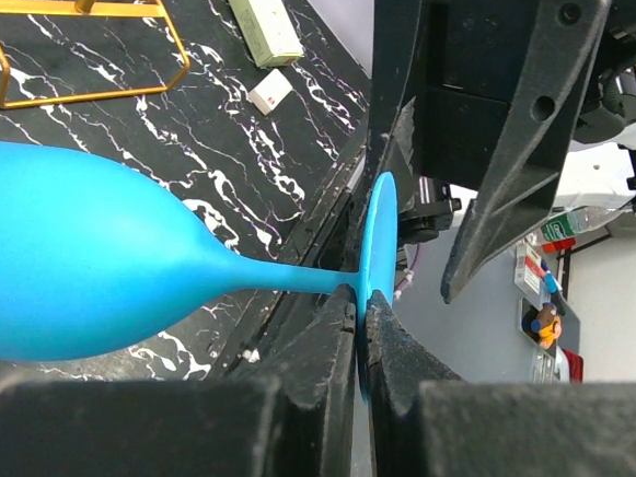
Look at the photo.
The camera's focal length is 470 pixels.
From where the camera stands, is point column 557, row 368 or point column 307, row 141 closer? Point column 307, row 141, it seems.
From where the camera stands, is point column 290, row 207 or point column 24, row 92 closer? Point column 24, row 92, it seems.
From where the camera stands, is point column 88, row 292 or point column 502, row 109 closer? Point column 88, row 292, it seems.
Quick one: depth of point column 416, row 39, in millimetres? Point column 416, row 39 sits about 185 millimetres away.
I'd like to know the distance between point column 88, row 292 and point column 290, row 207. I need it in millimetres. That's roughly 442 millimetres.
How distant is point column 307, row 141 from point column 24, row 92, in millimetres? I'd say 298 millimetres.
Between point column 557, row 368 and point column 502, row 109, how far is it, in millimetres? It's about 879 millimetres.
